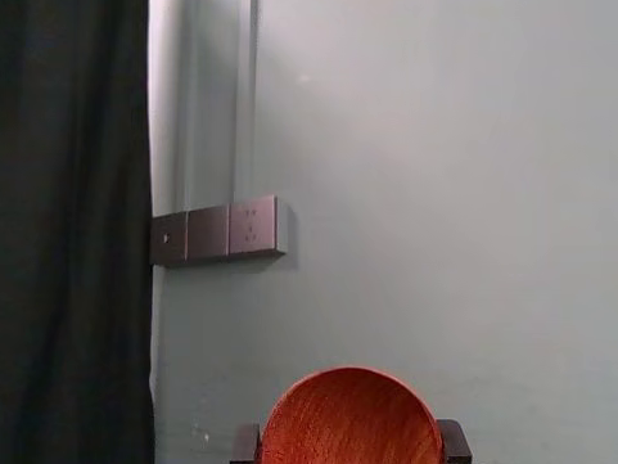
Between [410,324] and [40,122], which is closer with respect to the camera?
[410,324]

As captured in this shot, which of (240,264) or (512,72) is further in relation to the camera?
(240,264)

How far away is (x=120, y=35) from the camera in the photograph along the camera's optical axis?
0.951m

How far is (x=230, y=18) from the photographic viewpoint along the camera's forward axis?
0.943 m

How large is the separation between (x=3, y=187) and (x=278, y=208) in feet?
1.368

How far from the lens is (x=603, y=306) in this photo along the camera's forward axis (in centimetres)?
58.3

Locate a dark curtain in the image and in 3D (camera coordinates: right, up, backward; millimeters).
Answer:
(31, 202), at (-434, 46, -792)

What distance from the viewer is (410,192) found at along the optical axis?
2.370 ft

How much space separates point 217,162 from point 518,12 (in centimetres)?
51.9

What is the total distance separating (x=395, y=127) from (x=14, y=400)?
2.276 ft

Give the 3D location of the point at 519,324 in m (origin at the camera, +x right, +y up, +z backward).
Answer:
(0.262, -0.115, -0.621)

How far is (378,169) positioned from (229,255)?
0.881 feet

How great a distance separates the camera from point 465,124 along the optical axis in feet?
2.305

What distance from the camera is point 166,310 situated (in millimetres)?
895

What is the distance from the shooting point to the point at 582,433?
0.565 meters

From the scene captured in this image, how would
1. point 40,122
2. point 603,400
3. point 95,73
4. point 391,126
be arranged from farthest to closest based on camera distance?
point 95,73 > point 40,122 > point 391,126 > point 603,400

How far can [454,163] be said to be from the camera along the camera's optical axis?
70.0 centimetres

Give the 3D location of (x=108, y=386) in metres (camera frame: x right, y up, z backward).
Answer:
(-0.329, -0.253, -0.818)
